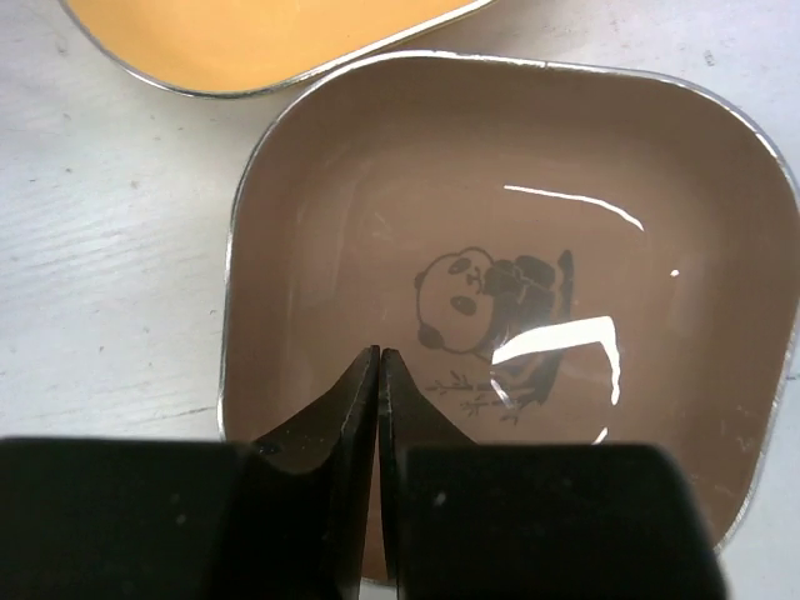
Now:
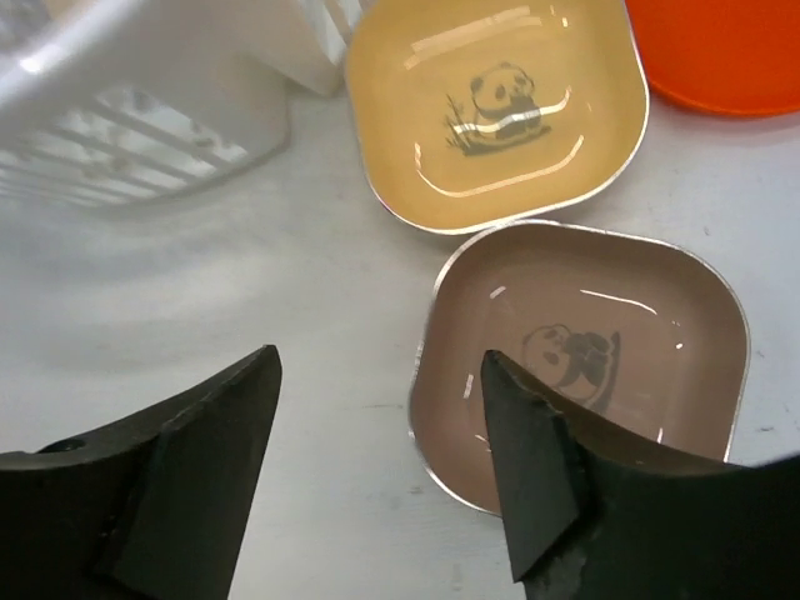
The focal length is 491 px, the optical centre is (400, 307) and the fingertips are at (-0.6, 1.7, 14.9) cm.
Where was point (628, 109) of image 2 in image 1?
out of view
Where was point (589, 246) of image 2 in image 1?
[516, 97]
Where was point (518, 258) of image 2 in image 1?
[388, 129]
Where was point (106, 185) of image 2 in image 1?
out of view
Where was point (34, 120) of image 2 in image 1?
out of view
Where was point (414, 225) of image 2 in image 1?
[179, 84]
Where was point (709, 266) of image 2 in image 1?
[741, 117]
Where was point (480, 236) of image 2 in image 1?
[308, 94]
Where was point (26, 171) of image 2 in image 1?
out of view
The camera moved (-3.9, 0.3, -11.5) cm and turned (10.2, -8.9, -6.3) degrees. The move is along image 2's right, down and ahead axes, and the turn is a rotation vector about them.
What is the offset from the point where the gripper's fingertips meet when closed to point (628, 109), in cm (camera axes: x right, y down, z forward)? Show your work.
Same point in image 1: out of view, so can't triangulate
Depth ~ 24.3 cm
Right of the camera ~ 11.4 cm
Down from the camera ~ -9.9 cm
From the fingertips = (right, down, depth) - fingertips = (11.4, -9.9, 24.3) - (-0.6, 1.7, 14.9) = (12.0, -11.6, 9.4) cm
Between the fingers? no
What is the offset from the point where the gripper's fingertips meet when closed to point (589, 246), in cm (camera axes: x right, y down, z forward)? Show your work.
Same point in image 1: (516, 97)
Lens distortion: small
With the camera's turn undone = (516, 97) rotated by (-10.2, 8.9, 6.3) degrees = (609, 204)
Parallax in y = 204 - 246 = -42 px
Pixels from centre = 204 - 307 = -103 px
Depth = (focal length * move down - pixels from centre * move ahead) / parallax = (491 * 0.3 - (-103) * (-11.5)) / (-42) = (147.3 - 1184.5) / (-42) = -1037.2 / (-42) = 24.7 cm
Right of the camera = (x - centre x) * depth / focal length = (589 - 400) * 24.7 / 491 = 9.5 cm
Down from the camera = (y - centre y) * depth / focal length = (246 - 307) * 24.7 / 491 = -3.1 cm
From the fingertips = (right, down, depth) - fingertips = (9.5, -3.1, 24.7) - (-0.6, 1.7, 14.9) = (10.1, -4.8, 9.8) cm
Between the fingers? no
